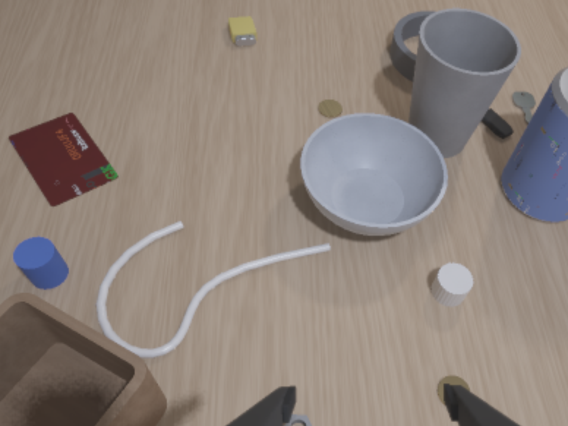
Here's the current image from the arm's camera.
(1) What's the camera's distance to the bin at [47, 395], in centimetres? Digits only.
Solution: 33.9
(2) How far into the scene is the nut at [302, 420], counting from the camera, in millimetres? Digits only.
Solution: 324
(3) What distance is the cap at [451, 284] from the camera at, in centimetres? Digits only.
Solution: 36.6
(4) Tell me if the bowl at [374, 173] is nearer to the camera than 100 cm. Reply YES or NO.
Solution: YES
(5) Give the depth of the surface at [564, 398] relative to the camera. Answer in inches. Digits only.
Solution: 13.2
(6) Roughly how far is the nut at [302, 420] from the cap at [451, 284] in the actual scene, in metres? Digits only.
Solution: 0.141
